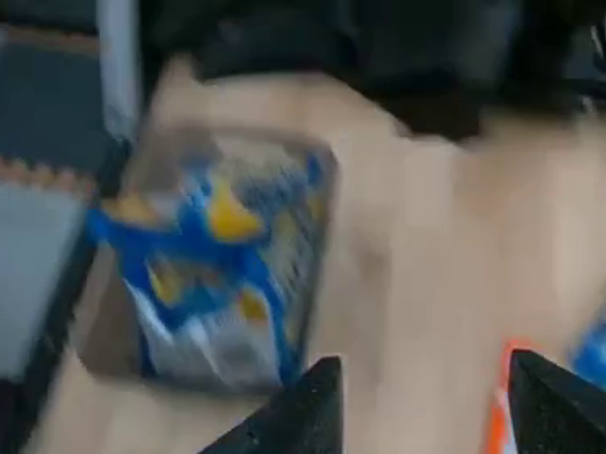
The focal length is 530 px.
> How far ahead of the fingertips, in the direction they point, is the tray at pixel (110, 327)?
About 27.9 cm, forward only.
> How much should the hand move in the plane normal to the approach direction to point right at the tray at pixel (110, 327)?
It's 21.5 cm left and 11.3 cm down.
